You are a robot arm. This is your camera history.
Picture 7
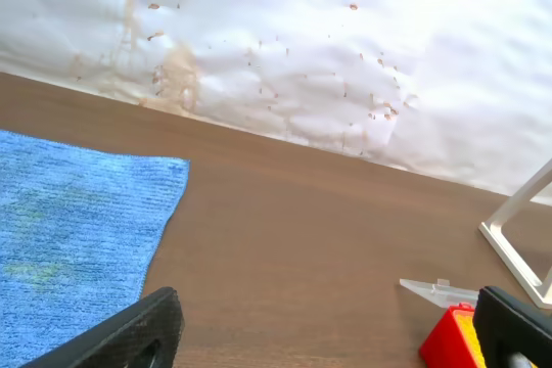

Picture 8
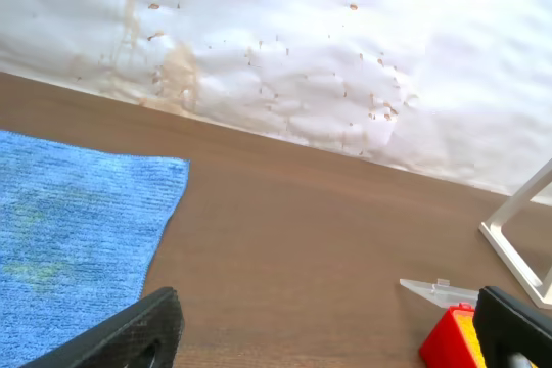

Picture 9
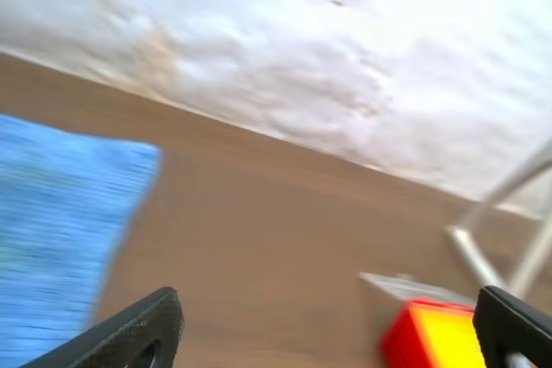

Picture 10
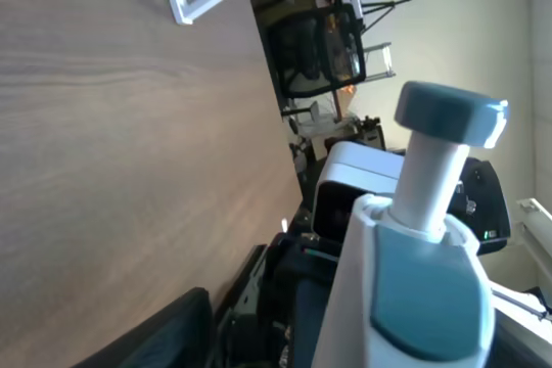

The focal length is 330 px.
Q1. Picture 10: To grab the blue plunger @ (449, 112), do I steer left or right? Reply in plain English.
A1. Measured against the claw, the blue plunger @ (449, 112) lies right.

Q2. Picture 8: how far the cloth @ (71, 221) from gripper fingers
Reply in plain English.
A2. Measured at the fingertips, my distance to the cloth @ (71, 221) is 30.8 centimeters.

